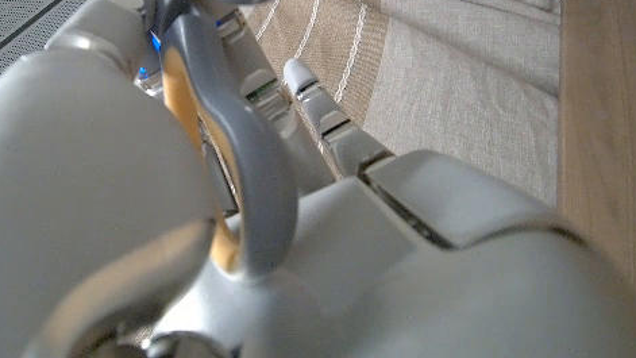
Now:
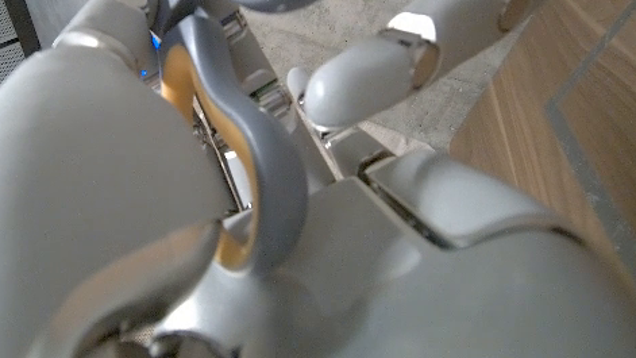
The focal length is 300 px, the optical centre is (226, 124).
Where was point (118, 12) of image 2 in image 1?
moved
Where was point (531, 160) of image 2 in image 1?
out of view
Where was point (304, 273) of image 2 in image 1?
moved
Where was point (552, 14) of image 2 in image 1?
out of view
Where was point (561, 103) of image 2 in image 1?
out of view
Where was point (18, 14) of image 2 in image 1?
out of view
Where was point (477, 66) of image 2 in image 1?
out of view
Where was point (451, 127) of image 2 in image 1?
out of view
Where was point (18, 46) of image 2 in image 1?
out of view
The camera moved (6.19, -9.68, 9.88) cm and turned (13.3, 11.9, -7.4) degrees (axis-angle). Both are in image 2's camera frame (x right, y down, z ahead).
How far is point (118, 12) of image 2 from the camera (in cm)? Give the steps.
Match in image 1: it moved, so can't triangulate
Depth ≈ 8.8 cm
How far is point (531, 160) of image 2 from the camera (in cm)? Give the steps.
Match in image 1: out of view, so can't triangulate
Depth ≈ 39.7 cm
